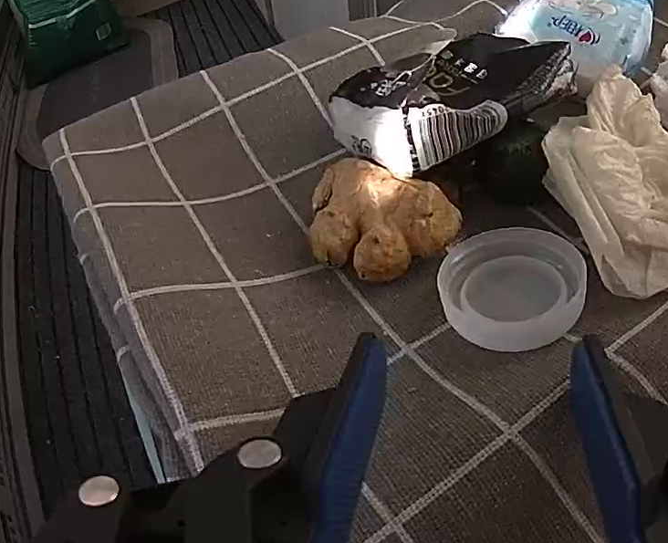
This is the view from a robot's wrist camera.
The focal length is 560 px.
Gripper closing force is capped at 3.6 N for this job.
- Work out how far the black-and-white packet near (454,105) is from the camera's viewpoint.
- roughly 159 mm
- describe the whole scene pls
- A table covered by a grey-brown cloth with white grid lines fills most of the view, with a knobbly tan root, a clear-white round lid, a black and white packet, a dark round object and a crumpled pale sheet or bag on it. A blue and white pack sits at the back right, and a green bag is on the floor at the top left. Two dark gripper fingers with blue pads come in from the bottom, open and empty.
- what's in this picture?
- A gripper with blue-lined fingers reaching over a table with a grey checked cloth, holding a piece of ginger root, a translucent plastic lid, some packets and a crumpled pale bag or tissue.
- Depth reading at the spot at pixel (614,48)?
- roughly 189 mm
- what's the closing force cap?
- The closing force is capped at 3.6 N.
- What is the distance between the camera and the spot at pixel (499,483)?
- roughly 111 mm
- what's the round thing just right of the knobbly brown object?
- a translucent plastic lid
